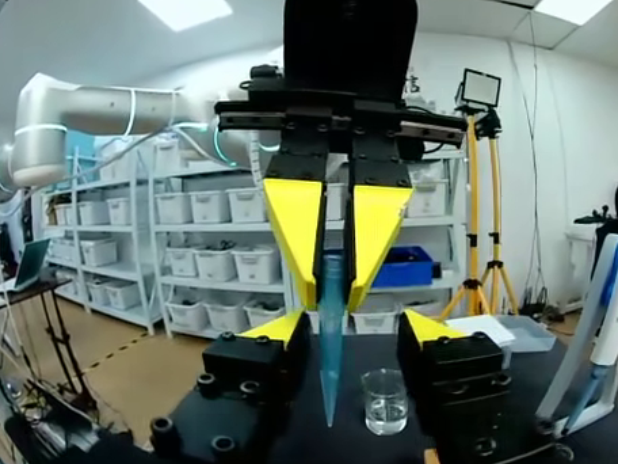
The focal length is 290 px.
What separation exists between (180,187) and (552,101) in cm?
368.2

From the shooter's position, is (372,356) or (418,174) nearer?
(372,356)

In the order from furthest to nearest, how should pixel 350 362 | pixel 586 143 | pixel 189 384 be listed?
pixel 586 143 → pixel 189 384 → pixel 350 362

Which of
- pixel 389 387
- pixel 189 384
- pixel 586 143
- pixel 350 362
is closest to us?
pixel 389 387

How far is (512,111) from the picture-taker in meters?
1.86

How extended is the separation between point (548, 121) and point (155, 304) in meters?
4.06

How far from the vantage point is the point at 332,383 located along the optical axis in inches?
3.55

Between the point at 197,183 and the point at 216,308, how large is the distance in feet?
3.81

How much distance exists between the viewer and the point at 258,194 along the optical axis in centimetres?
189.4

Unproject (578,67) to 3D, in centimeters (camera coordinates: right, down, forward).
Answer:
(276.5, -172.0, 159.1)

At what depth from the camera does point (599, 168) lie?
1.67 metres

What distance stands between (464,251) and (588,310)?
2.05 meters

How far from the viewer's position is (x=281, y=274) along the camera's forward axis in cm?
203.8

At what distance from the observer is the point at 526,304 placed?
1.95 m

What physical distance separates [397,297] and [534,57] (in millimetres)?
2657

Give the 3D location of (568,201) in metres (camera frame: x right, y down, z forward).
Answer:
(2.353, -0.233, 1.807)

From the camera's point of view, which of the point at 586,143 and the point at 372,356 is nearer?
the point at 372,356

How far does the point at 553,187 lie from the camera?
183.8cm

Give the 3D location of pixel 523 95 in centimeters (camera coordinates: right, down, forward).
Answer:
(189.7, -122.0, 181.4)

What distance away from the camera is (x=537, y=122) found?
1.82 meters

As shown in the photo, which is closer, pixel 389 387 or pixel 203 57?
pixel 389 387

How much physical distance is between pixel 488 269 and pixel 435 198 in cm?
64.2

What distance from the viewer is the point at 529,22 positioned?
1.39 m
